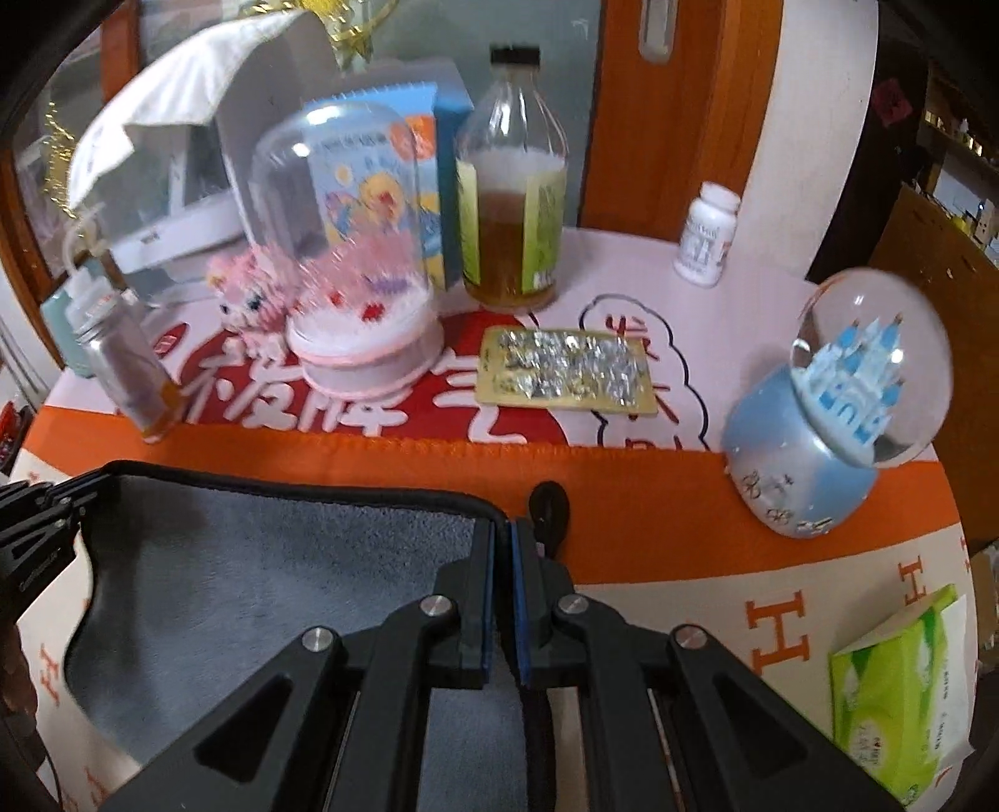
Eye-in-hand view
> Scanning the photo from top to bottom, which of the pill bottle located at (706, 235) or the blister pack would you reach last?
the blister pack
> Which of the image's two halves, left or right, should you print if you want the part of the towel located at (281, 581) in the print?
left
> With y measured upward from the image's bottom edge, is the y of the pill bottle located at (706, 235) less than the y of the blister pack?
no
